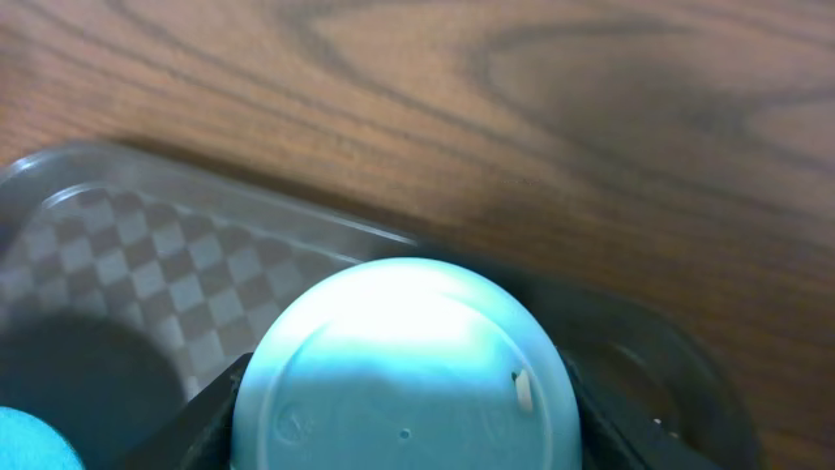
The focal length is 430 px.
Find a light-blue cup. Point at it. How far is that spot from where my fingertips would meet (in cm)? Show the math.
Where the fingertips would meet: pixel (412, 388), depth ≈ 9.5 cm
Light-blue cup: pixel (407, 377), depth ≈ 7.6 cm
Ahead = object depth - fingertip depth = 7.6 - 9.5 = -1.9 cm
Right of the fingertips ≈ -0.1 cm
Down from the fingertips ≈ -0.9 cm
Total distance = √(ahead² + right² + down²) = √((-1.9)² + (-0.1)² + (-0.9)²) = 2.1 cm
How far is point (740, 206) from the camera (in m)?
0.16
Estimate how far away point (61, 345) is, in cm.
16.3
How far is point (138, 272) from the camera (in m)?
0.17
